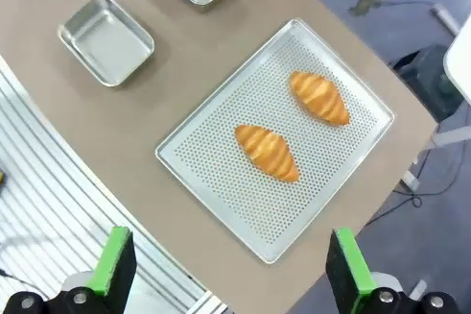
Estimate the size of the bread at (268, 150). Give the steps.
Actual size: about 13.3 cm
Edges: (247, 124), (292, 181)
Size in pixels = sqrt((292 - 247)^2 + (181 - 124)^2) = 73 px
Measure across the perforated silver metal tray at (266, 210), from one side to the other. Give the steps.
Actual size: about 30.8 cm
Edges: (223, 82), (334, 193)
Size in pixels = sqrt((334 - 223)^2 + (193 - 82)^2) = 157 px
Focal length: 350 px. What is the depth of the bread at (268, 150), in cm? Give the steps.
Distance from the camera = focal length * actual size / size in pixels = 350 * 13.3 / 73 = 63.8 cm
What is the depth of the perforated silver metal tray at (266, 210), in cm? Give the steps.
Distance from the camera = focal length * actual size / size in pixels = 350 * 30.8 / 157 = 68.7 cm
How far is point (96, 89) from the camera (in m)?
0.651
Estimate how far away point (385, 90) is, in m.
0.709
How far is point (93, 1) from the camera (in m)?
0.625
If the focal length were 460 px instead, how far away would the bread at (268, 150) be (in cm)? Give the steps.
Distance from the camera = focal length * actual size / size in pixels = 460 * 13.3 / 73 = 83.8 cm
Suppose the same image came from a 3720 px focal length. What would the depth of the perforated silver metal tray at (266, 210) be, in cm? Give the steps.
Distance from the camera = focal length * actual size / size in pixels = 3720 * 30.8 / 157 = 729.8 cm
